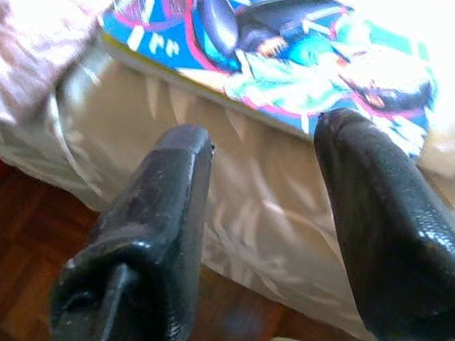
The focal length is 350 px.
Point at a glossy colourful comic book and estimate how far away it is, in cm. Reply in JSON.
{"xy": [278, 41], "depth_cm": 21.5}
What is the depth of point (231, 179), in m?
0.217
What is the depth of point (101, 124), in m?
0.237
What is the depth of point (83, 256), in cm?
6.2
